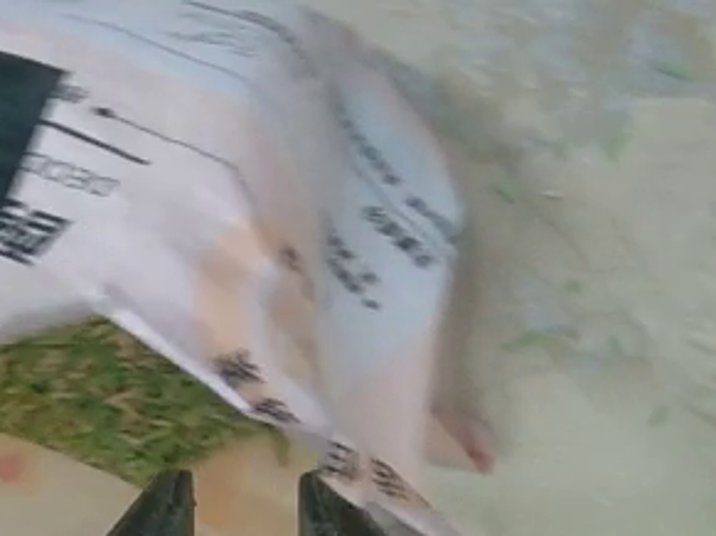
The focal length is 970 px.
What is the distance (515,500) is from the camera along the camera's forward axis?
303 mm

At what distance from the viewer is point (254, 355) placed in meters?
0.159

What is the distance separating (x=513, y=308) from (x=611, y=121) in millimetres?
60

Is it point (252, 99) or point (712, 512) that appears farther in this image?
point (712, 512)

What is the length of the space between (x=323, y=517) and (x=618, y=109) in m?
0.204

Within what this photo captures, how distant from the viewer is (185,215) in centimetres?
17.1

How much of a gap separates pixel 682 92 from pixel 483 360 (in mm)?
94

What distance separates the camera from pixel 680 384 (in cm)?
29.4

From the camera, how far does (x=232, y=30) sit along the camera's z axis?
0.213 m

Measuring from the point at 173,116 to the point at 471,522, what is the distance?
0.177 metres

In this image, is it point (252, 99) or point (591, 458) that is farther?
point (591, 458)

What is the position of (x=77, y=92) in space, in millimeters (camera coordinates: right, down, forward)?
(-53, -33, 183)

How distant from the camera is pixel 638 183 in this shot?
29.2 cm

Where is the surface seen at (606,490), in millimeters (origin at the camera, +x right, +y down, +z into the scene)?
(76, 68, 298)

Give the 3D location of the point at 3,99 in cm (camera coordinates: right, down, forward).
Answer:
(-6.6, -3.1, 17.7)

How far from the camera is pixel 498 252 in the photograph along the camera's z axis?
299 mm

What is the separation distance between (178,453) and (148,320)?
0.080 metres

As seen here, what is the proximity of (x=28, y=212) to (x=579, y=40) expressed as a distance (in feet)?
0.605

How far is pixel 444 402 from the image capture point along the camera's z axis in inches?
11.96

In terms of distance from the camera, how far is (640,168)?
29.2 centimetres
